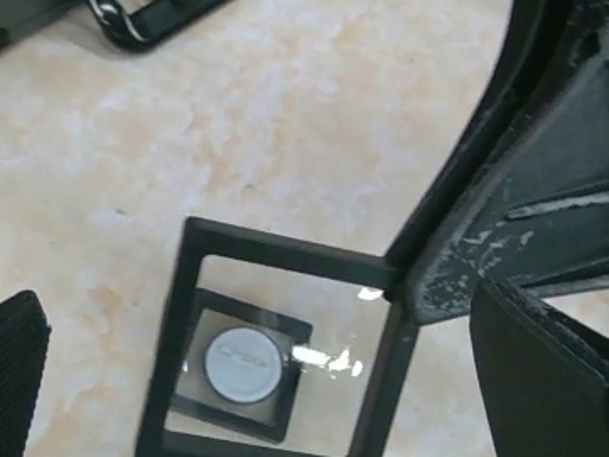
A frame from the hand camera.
Given pixel [410, 410] and pixel [525, 405], return the one closer to the camera.
pixel [525, 405]
How far apart are pixel [253, 213] and pixel [93, 324] in real space, point to point?
0.120 metres
How far off is pixel [71, 285] from whoever took this picture?
0.408 metres
Roughly how far is pixel [404, 255] from pixel [555, 184] in the actual scene?
0.044 metres
